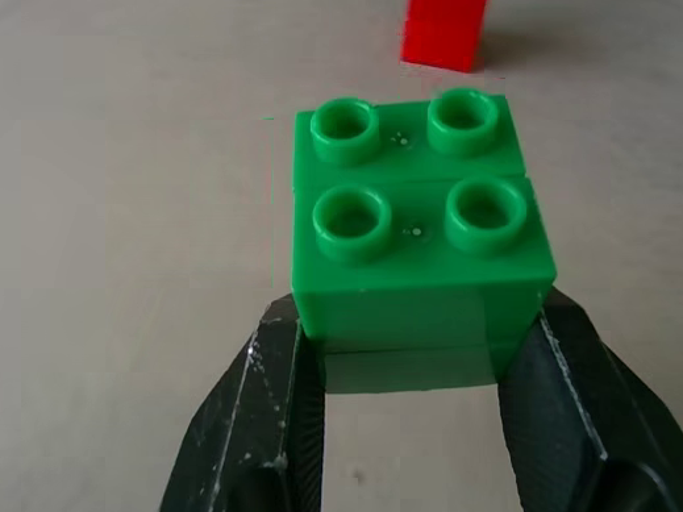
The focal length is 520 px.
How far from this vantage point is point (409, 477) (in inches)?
3.65

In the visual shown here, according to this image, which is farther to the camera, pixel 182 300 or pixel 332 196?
pixel 182 300

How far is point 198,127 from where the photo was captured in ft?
0.62

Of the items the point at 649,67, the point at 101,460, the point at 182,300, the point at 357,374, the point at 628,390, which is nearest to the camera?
the point at 628,390

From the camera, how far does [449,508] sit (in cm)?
9.0

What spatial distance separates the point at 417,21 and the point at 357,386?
0.17 metres

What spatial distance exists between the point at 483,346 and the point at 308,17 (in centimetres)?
21.4

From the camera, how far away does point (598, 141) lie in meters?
0.19

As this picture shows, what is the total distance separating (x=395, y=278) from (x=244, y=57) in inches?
7.21

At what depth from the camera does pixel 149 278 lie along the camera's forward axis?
143mm

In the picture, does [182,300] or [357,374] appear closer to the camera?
[357,374]

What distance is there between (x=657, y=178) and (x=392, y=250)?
147mm

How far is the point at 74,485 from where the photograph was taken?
0.350 feet

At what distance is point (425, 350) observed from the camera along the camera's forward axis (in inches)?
3.12

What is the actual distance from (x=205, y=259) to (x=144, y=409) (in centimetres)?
4.5

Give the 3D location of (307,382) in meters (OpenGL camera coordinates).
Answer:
(-0.005, -0.019, -0.076)

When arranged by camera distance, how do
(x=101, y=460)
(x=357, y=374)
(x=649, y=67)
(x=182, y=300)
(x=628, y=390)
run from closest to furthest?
(x=628, y=390)
(x=357, y=374)
(x=101, y=460)
(x=182, y=300)
(x=649, y=67)

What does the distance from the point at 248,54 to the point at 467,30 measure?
91mm

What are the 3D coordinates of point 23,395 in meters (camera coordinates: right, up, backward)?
(-0.074, -0.032, -0.120)

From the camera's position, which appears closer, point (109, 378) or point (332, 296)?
point (332, 296)

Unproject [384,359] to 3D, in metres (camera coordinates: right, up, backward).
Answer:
(0.007, -0.017, -0.082)

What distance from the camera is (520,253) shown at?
0.07 metres

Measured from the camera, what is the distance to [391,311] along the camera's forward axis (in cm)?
7.1
